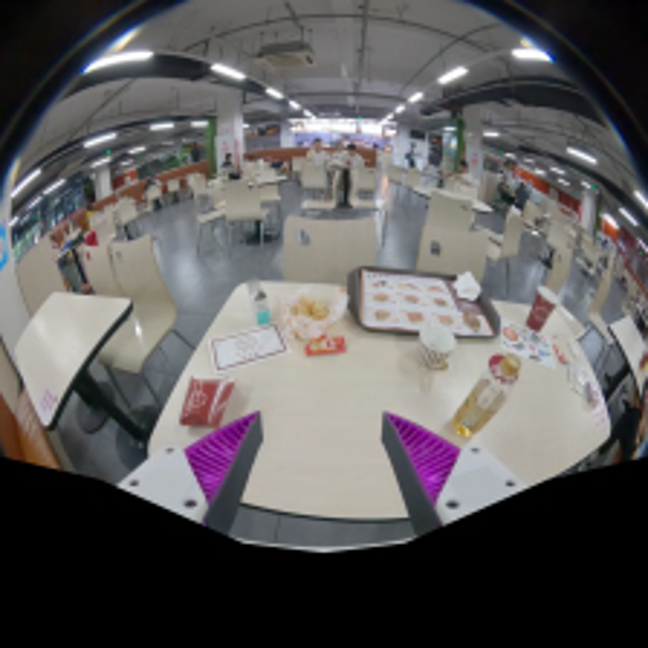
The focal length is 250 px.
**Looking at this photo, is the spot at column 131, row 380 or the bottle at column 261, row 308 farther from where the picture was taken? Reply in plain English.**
Comparing the spot at column 131, row 380 with the bottle at column 261, row 308, the object at greater depth is the spot at column 131, row 380.

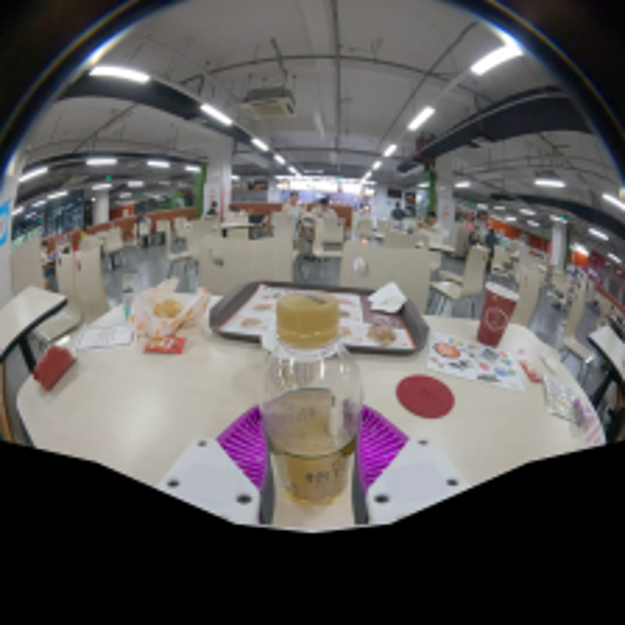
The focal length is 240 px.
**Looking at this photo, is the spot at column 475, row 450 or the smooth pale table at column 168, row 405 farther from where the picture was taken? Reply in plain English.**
Comparing the spot at column 475, row 450 with the smooth pale table at column 168, row 405, the object at greater depth is the smooth pale table at column 168, row 405.

